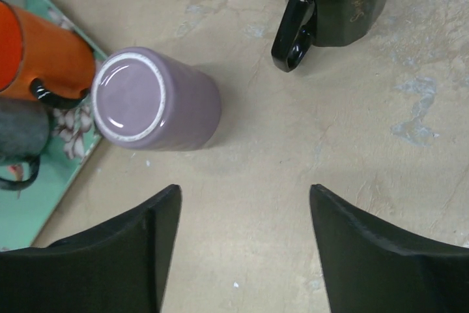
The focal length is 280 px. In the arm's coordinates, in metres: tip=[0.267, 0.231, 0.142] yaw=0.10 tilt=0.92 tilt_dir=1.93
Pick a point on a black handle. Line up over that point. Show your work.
Black handle: pixel (295, 36)
Going straight down, the gripper lands at: (289, 174)
Offset right in the picture ≈ 0.016 m
Offset up in the picture ≈ 0.107 m
Picture right, in the arm's axes = (cos(yaw), sin(yaw)) = (cos(0.10), sin(0.10)) = (0.995, 0.100)
Picture up, in the arm's axes = (-sin(yaw), cos(yaw)) = (-0.100, 0.995)
Move = offset right × picture right + offset up × picture up = 0.016 × (0.995, 0.100) + 0.107 × (-0.100, 0.995) = (0.005, 0.108) m
New position = tip + move = (0.267, 0.231) + (0.005, 0.108) = (0.272, 0.339) m
Length of the move = √(0.005² + 0.108²) = 0.108 m
Lined up before the move (within 0.02 m)? 0.108 ≥ 0.02, so no
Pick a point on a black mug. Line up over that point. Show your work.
Black mug: pixel (322, 23)
Going straight down, the gripper lands at: (289, 174)
Offset right in the picture ≈ 0.036 m
Offset up in the picture ≈ 0.114 m
Picture right, in the arm's axes = (cos(yaw), sin(yaw)) = (cos(0.10), sin(0.10)) = (0.995, 0.100)
Picture up, in the arm's axes = (-sin(yaw), cos(yaw)) = (-0.100, 0.995)
Move = offset right × picture right + offset up × picture up = 0.036 × (0.995, 0.100) + 0.114 × (-0.100, 0.995) = (0.024, 0.117) m
New position = tip + move = (0.267, 0.231) + (0.024, 0.117) = (0.291, 0.348) m
Length of the move = √(0.024² + 0.117²) = 0.119 m
Lined up before the move (within 0.02 m)? 0.119 ≥ 0.02, so no
